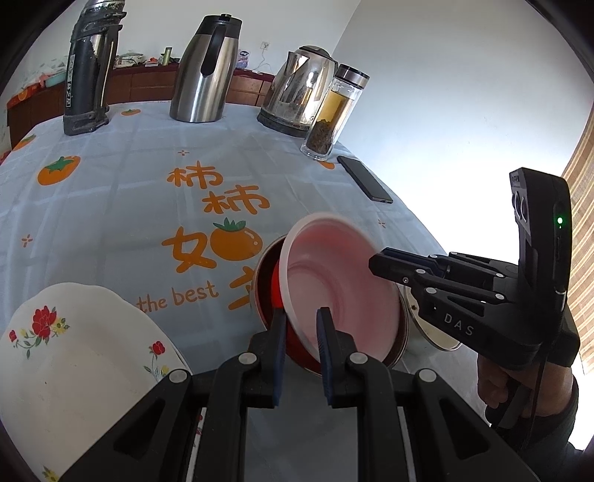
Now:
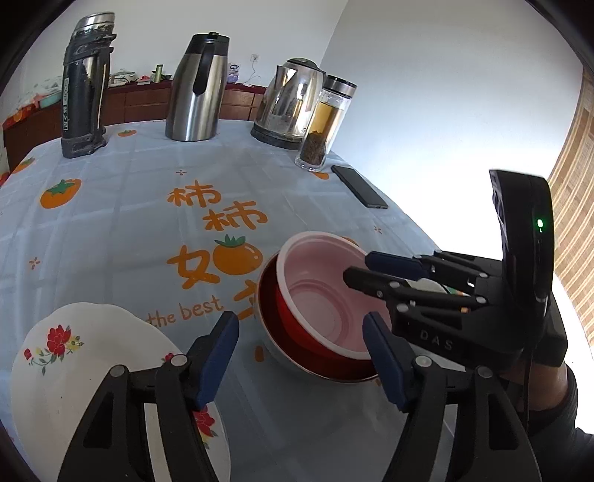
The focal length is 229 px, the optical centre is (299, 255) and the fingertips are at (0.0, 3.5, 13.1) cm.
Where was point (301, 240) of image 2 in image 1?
[312, 222]
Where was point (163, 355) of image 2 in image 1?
[151, 343]
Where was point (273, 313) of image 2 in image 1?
[272, 305]
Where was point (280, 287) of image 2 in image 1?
[281, 273]
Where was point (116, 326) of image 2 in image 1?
[103, 309]
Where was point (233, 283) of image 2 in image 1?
[230, 269]
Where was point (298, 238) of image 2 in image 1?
[309, 220]
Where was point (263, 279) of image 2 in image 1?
[261, 266]
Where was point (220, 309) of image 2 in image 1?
[215, 296]
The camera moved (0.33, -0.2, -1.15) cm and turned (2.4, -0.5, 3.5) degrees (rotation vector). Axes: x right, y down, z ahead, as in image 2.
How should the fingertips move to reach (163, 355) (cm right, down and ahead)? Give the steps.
Match in image 1: (151, 343)
Lens distortion: too large to triangulate
Depth by eye ≈ 11.7 cm
Right of the camera ≈ -8.7 cm
Down from the camera ≈ 6.4 cm
From the fingertips = (right, down, depth) - fingertips = (-8.7, 6.4, 11.7) - (0.0, 3.5, 13.1) = (-8.7, 2.9, -1.4) cm
Between the fingers? no
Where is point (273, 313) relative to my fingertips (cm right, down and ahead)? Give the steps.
Match in image 1: (272, 305)
Lens distortion: small
With the camera's turn undone = (272, 305) rotated by (-2.4, 0.5, -3.5) degrees = (277, 317)
Disparity in x = 277 - 273 = 4 px, too small to triangulate
Depth by eye ≈ 14.6 cm
Right of the camera = (x - centre x) * depth / focal length = (273 - 299) * 14.6 / 229 = -1.7 cm
Down from the camera = (y - centre y) * depth / focal length = (313 - 255) * 14.6 / 229 = 3.7 cm
From the fingertips = (right, down, depth) - fingertips = (-1.7, 3.7, 14.6) - (0.0, 3.5, 13.1) = (-1.7, 0.2, 1.5) cm
Between the fingers? maybe
